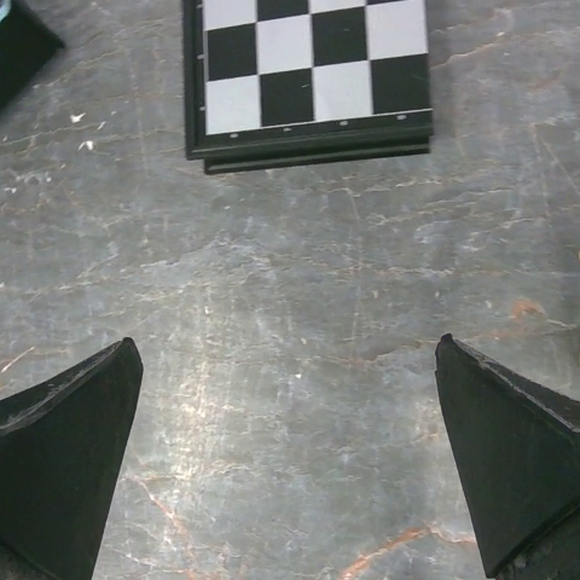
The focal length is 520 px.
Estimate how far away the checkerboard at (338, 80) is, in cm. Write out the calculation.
Physical size ≈ 15.6 cm
Edges: (186, 84), (428, 79)
Size in pixels = √((428 − 186)² + (84 − 79)²) = 242 px
Depth = focal length × physical size / size in pixels = 520 × 15.6 / 242 = 33.5 cm
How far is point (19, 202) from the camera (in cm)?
40.5
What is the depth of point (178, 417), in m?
0.370
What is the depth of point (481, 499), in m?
0.115
